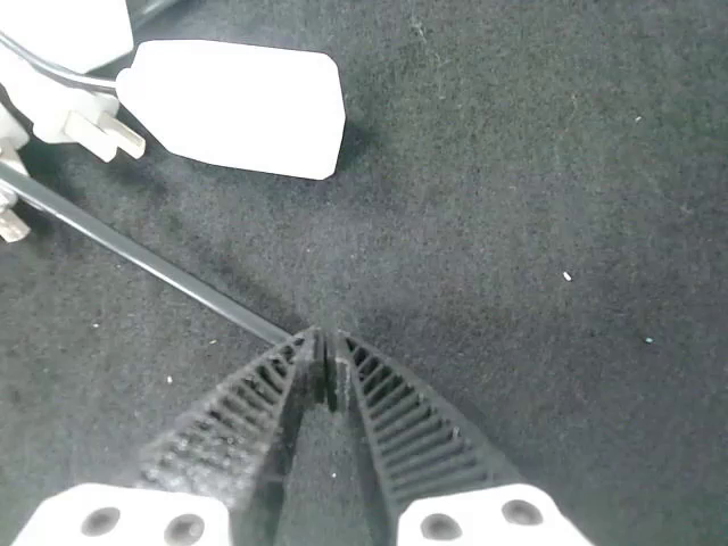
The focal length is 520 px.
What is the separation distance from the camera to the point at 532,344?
0.433ft

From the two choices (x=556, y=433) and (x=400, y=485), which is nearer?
(x=400, y=485)

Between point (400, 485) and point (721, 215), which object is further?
point (721, 215)

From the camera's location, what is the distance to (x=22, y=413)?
5.65 inches

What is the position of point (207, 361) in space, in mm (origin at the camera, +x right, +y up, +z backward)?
(-40, -26, -140)

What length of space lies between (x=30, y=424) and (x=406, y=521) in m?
0.12

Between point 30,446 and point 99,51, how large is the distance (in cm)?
10.9

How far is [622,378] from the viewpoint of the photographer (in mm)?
129

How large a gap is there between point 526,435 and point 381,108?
0.305 feet

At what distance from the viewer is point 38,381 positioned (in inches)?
5.66

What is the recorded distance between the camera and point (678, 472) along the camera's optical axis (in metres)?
0.13

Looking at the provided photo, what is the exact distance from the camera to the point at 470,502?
0.08m

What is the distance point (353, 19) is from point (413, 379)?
0.10 metres

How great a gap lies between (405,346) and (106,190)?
0.09 meters

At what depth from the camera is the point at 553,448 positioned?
0.425ft

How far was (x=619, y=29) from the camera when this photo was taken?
13.6 centimetres

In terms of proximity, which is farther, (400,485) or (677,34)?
(677,34)

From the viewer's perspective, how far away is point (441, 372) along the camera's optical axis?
0.439ft

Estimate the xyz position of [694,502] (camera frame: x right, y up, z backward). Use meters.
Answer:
(0.082, -0.058, -0.125)

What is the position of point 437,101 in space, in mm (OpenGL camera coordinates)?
(21, 44, -139)

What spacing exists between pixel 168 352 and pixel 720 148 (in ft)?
0.50
